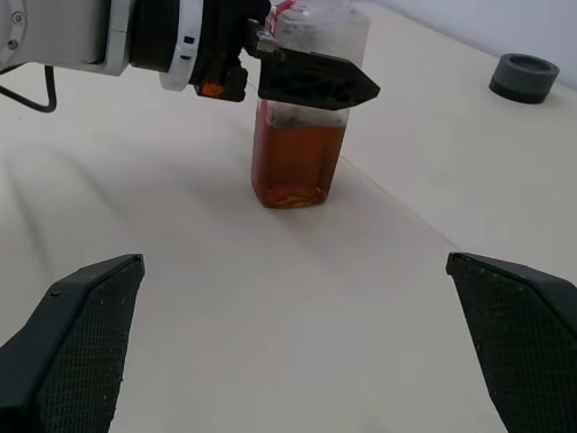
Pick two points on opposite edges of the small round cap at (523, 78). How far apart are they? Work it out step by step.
Real size ≈ 6.4 cm
Opposite edges: (497, 67), (549, 89)
Size in pixels = √((549 - 497)² + (89 - 67)²) = 56 px
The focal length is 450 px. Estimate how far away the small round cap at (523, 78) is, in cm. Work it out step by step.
Distance from the camera = focal length × real size / size in pixels = 450 × 6.4 / 56 = 51.4 cm
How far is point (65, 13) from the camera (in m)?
0.218
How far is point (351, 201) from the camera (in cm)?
33.7
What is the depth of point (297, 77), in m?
0.253
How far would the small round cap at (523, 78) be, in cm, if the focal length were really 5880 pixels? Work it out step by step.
Distance from the camera = focal length × real size / size in pixels = 5880 × 6.4 / 56 = 672.0 cm
